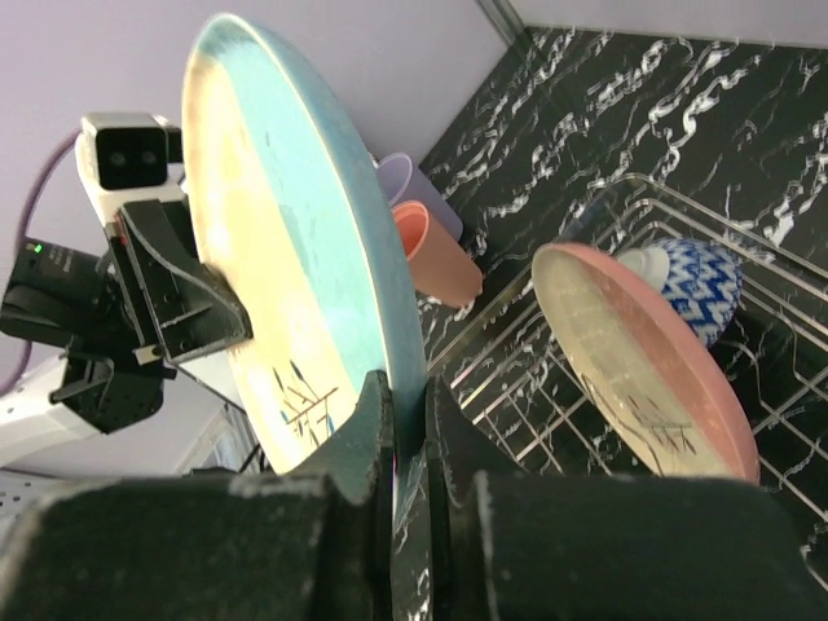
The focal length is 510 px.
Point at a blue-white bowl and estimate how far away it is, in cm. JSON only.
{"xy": [696, 274], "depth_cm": 35.3}
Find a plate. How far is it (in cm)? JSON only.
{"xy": [294, 223], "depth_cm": 19.5}
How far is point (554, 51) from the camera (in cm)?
72.6
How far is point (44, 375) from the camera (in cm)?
40.1
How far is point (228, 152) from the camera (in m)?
0.224
